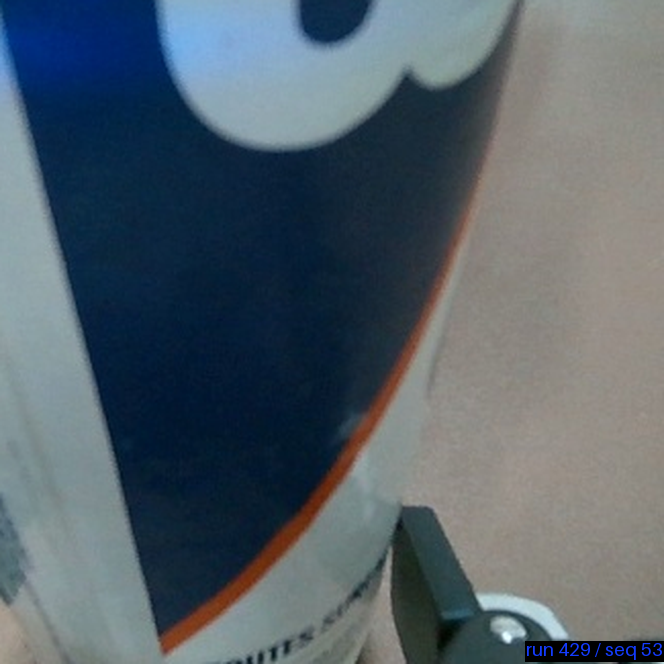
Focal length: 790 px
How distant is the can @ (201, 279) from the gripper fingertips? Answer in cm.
12.0 cm

